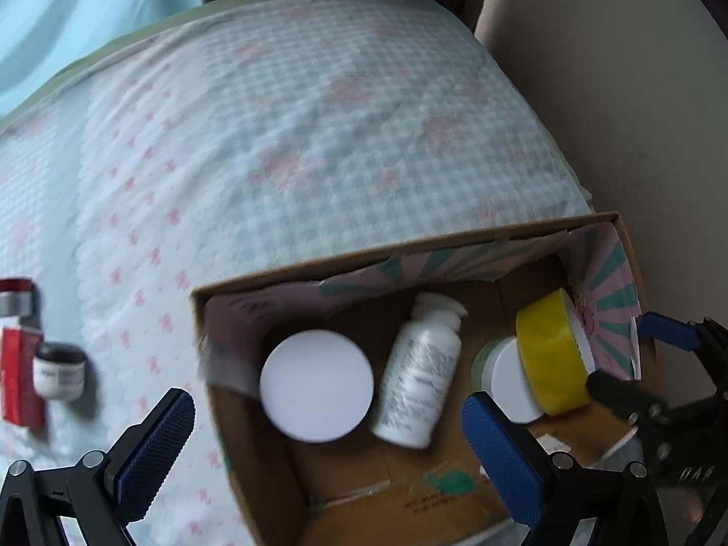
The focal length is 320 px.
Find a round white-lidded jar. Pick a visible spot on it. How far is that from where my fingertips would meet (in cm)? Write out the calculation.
Where the fingertips would meet: pixel (328, 387), depth ≈ 13.1 cm
Round white-lidded jar: pixel (316, 379), depth ≈ 18.6 cm
Ahead = object depth − fingertip depth = 18.6 − 13.1 = 5.5 cm
Right of the fingertips ≈ -0.7 cm
Down from the fingertips ≈ 1.0 cm
Total distance = √(ahead² + right² + down²) = √(5.5² + (-0.7)² + 1.0²) = 5.6 cm
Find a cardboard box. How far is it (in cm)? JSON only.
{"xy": [353, 502], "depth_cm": 20.3}
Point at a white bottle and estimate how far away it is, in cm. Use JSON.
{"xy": [425, 353], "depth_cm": 20.2}
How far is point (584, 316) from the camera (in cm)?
23.0
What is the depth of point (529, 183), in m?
0.27
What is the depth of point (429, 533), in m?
0.14
